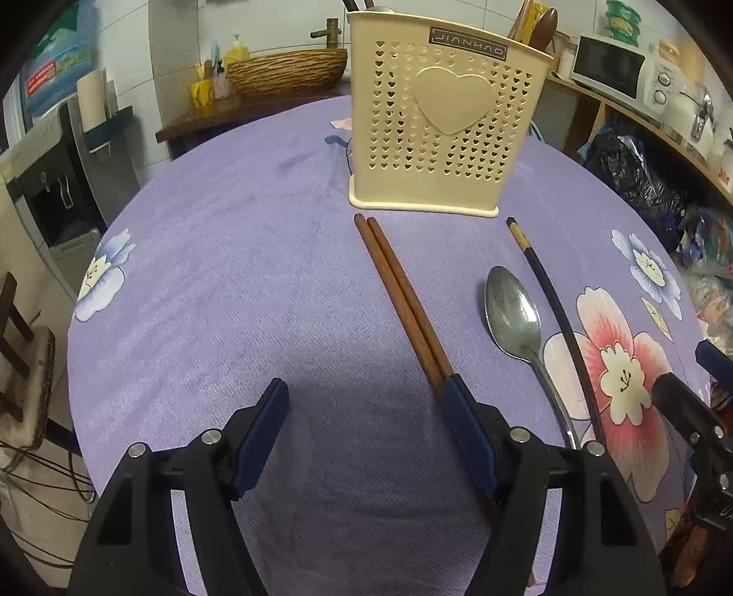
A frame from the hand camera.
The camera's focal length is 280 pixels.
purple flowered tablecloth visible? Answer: Yes
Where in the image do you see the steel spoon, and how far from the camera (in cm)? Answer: (513, 312), 14 centimetres
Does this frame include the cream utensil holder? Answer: Yes
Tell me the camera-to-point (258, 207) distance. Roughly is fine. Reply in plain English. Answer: It's 21 centimetres away.
